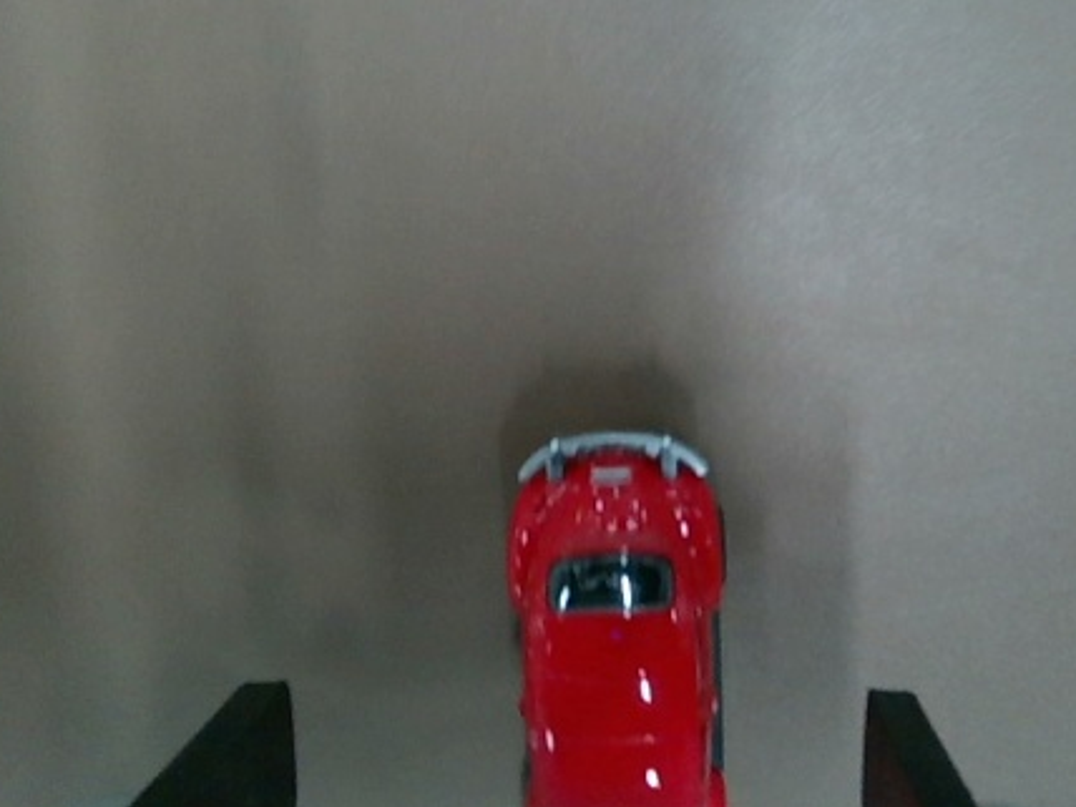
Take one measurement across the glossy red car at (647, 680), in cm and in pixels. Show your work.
Real span ≈ 3.9 cm
Edges: (525, 682), (718, 680)
Span in the image = √((718 − 525)² + (682 − 680)²) = 193 px
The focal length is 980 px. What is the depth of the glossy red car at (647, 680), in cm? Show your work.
Distance = focal length × real span ÷ span in the image = 980 × 3.9 ÷ 193 = 19.8 cm
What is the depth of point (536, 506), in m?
0.20
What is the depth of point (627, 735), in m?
0.18
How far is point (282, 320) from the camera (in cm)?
21.1
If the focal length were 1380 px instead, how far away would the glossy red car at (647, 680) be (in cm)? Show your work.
Distance = focal length × real span ÷ span in the image = 1380 × 3.9 ÷ 193 = 27.9 cm
